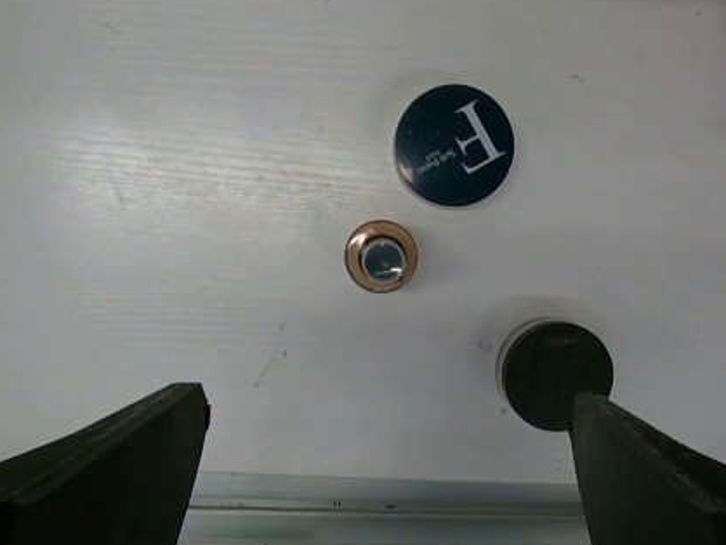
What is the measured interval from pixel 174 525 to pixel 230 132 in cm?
28.4

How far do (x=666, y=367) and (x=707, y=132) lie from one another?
0.454 feet

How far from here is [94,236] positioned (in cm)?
38.9

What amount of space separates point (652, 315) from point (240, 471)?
260 millimetres

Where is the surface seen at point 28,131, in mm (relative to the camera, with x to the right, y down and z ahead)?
(-179, -75, 385)

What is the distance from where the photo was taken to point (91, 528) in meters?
0.10

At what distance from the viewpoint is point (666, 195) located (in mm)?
387

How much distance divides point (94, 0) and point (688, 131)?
13.12 inches

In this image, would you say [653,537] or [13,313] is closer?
[653,537]

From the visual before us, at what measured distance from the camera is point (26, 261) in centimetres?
39.0

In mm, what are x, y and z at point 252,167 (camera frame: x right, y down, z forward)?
(-60, -57, 386)

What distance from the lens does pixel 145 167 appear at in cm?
38.6

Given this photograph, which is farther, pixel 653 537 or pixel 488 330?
pixel 488 330

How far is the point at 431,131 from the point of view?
0.36m

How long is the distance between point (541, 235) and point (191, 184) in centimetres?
19.7

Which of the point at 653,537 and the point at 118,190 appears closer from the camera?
the point at 653,537

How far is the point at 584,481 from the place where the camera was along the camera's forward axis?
0.13 m

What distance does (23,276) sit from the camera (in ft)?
1.28

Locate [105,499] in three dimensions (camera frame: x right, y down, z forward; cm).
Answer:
(-3.9, 3.5, 10.4)

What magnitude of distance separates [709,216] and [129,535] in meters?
0.38

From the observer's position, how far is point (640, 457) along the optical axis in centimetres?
10.1
